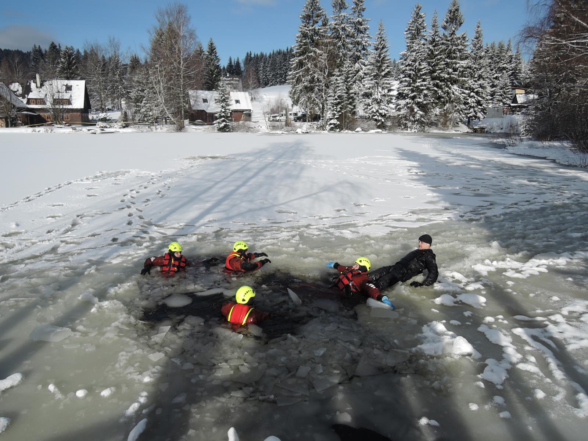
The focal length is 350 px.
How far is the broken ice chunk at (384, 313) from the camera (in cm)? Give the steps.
Opposite edges: (370, 312), (398, 314)
Real size ~ 35.8 cm
Size in the image = sqrt((398 - 370)**2 + (314 - 312)**2) = 28 px
Distance from the camera = focal length * real size / size in the image = 350 * 35.8 / 28 = 447.5 cm
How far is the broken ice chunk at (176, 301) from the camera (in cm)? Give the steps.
Opposite edges: (163, 300), (192, 300)
Real size ~ 39.2 cm
Size in the image = 192 - 163 = 29 px
Distance from the camera = focal length * real size / size in the image = 350 * 39.2 / 29 = 473.1 cm
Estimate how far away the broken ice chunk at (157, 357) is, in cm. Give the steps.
Opposite edges: (148, 358), (164, 353)
Real size ~ 16.2 cm
Size in the image = sqrt((164 - 148)**2 + (358 - 353)**2) = 17 px
Distance from the camera = focal length * real size / size in the image = 350 * 16.2 / 17 = 333.5 cm
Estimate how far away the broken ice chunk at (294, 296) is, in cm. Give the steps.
Opposite edges: (287, 288), (300, 305)
Real size ~ 28.5 cm
Size in the image = sqrt((300 - 287)**2 + (305 - 288)**2) = 21 px
Distance from the camera = focal length * real size / size in the image = 350 * 28.5 / 21 = 475.0 cm
